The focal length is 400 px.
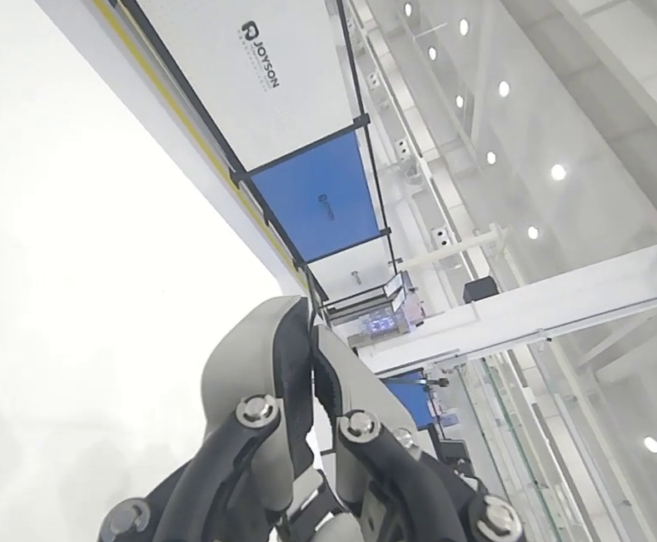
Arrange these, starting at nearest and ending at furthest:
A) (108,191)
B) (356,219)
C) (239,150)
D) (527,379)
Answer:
(108,191), (239,150), (356,219), (527,379)

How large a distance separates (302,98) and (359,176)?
71.5 centimetres

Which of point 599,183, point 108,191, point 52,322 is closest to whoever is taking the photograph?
point 52,322

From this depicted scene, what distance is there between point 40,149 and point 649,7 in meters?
4.814

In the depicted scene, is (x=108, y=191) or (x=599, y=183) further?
(x=599, y=183)

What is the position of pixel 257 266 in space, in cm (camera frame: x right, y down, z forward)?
(-13.0, -0.5, 69.0)

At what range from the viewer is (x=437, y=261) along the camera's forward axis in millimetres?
5641

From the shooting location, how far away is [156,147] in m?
0.468

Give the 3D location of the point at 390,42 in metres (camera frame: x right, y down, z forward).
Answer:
(0.967, -3.588, 6.630)

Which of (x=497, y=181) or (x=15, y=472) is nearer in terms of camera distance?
(x=15, y=472)

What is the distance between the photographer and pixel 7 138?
0.828 feet

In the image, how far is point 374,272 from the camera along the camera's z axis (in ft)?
12.593

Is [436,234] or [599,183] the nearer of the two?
[599,183]

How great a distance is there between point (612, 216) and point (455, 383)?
2.913 meters

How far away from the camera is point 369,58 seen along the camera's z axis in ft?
20.577

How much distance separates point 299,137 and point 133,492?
2537 mm

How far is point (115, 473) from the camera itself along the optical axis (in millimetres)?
226

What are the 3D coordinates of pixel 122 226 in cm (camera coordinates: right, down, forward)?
(-18.8, -4.0, 34.2)

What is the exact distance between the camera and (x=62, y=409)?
0.210 m

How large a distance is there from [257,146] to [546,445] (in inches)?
209.73

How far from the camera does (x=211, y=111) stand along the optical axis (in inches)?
92.44

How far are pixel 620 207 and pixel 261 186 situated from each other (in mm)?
3533

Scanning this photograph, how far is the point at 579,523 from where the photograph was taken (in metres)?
4.561
